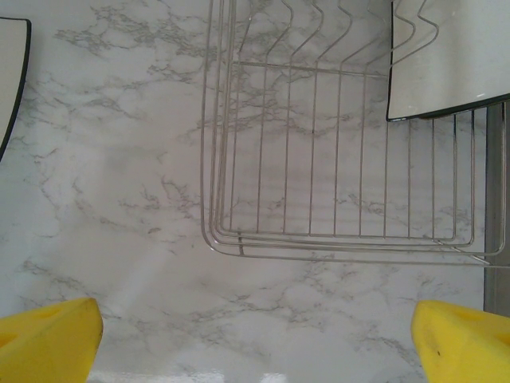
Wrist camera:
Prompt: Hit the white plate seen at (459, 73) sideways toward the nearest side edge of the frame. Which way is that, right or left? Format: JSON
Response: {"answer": "right"}

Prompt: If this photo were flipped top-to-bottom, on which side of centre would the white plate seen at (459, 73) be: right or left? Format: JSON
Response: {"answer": "right"}

